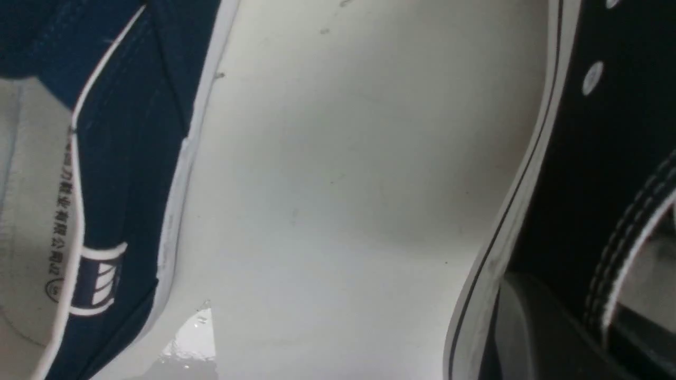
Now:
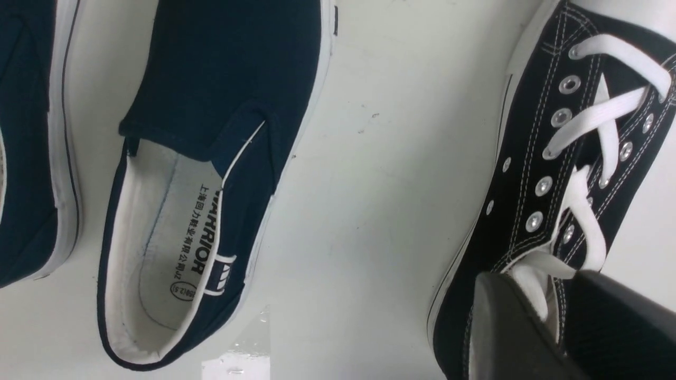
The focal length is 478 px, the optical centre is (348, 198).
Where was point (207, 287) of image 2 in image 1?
[74, 303]
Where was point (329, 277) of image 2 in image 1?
[291, 254]
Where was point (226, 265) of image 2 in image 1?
[103, 263]
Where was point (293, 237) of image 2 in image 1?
[233, 199]
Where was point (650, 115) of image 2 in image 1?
out of view
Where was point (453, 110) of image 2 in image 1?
out of view
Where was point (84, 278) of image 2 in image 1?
out of view
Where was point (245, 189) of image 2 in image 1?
[124, 131]
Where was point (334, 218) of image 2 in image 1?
[292, 167]
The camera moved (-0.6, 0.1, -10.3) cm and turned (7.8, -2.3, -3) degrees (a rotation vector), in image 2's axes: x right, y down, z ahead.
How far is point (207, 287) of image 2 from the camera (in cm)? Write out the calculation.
In image 1: (74, 303)
Lens distortion: small
Without the rotation = (74, 303) rotated by (-7.8, 2.3, 3) degrees = (82, 356)
Parallax in x = 82 - 207 = -125 px
Pixels from centre = 82 - 348 = -266 px
Depth = (focal length * move right - pixels from centre * move ahead) / parallax = (478 * (-0.6) - (-266) * (-10.3)) / (-125) = (-286.8 - 2739.8) / (-125) = -3026.6 / (-125) = 24.2 cm
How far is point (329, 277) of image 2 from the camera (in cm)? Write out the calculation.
In image 1: (291, 254)
Lens distortion: small
Without the rotation = (291, 254) rotated by (-7.8, 2.3, 3) degrees = (305, 318)
Parallax in y = 318 - 277 = 41 px
Pixels from centre = 318 - 198 = 120 px
Depth = (focal length * move down - pixels from centre * move ahead) / parallax = (478 * 0.1 - 120 * (-10.3)) / 41 = (47.8 - (-1236)) / 41 = 1283.8 / 41 = 31.3 cm
